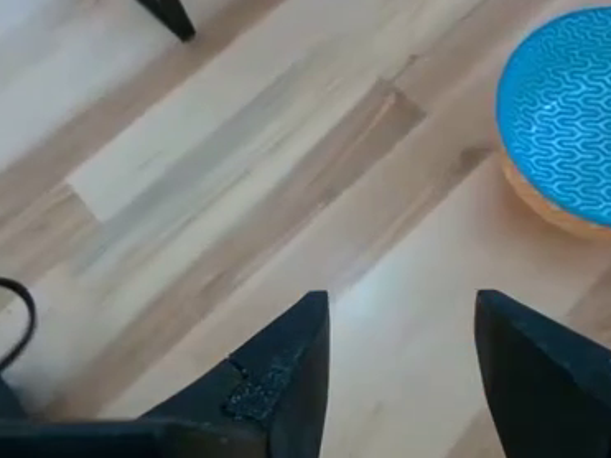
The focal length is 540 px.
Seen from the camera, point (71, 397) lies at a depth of thirty-one centimetres.
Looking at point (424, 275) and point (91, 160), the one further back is point (91, 160).
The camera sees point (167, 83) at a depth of thirty-seven centimetres.
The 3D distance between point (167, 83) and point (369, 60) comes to fourteen centimetres.
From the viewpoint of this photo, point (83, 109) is thirty-seven centimetres away.
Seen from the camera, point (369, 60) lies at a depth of thirty-four centimetres.
